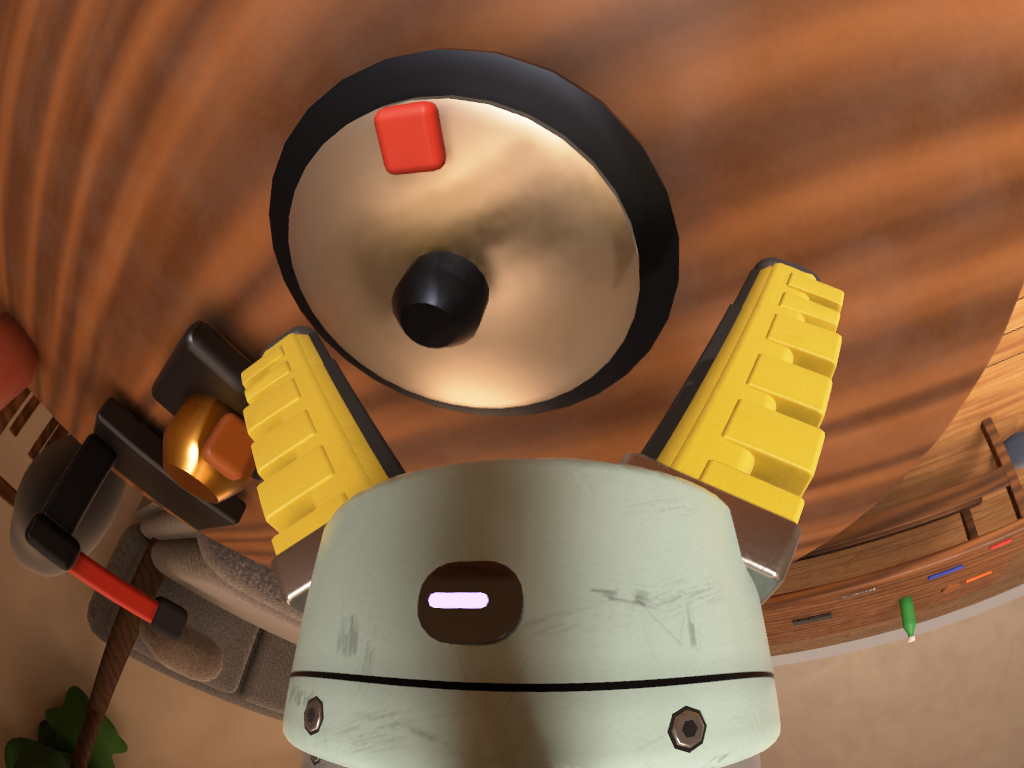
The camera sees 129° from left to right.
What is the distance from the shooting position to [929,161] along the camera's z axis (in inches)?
3.66

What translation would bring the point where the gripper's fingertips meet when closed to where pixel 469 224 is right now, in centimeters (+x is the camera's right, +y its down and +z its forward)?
(-1.7, -2.9, -0.3)

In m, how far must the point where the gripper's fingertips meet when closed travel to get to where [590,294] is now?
0.022

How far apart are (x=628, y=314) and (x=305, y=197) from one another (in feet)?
0.332

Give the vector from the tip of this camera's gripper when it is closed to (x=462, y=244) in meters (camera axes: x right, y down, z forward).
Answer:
(-0.019, -0.025, 0.002)

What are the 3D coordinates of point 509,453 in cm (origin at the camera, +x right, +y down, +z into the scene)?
(-0.1, 3.9, 25.2)

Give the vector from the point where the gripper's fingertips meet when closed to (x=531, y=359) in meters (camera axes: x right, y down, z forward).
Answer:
(0.001, 0.005, 0.029)

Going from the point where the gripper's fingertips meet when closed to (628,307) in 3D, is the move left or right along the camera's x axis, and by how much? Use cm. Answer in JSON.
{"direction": "right", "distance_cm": 2.8}

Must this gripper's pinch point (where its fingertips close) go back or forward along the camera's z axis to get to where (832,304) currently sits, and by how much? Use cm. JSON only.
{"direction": "back", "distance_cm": 3.7}

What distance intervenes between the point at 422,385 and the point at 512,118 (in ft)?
0.334

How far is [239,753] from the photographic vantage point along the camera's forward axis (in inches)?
65.66

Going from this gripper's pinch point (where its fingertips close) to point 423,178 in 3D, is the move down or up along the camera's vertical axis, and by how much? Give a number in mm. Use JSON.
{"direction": "up", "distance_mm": 39}

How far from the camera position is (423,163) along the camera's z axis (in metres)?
0.098

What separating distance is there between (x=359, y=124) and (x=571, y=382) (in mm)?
104

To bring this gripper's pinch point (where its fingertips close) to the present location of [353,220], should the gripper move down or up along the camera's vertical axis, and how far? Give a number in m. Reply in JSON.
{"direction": "up", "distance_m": 0.034}

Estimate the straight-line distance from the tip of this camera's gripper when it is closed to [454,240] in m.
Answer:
0.033

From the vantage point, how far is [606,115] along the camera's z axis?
9.4 centimetres

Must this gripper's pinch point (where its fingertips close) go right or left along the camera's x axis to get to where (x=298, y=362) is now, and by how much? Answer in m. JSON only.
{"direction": "left", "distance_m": 0.057}

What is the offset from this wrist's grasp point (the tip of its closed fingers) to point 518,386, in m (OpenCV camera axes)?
(-0.003, 0.014, 0.040)

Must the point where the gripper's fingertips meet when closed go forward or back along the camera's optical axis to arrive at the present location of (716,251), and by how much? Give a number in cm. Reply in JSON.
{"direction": "forward", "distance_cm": 2.5}
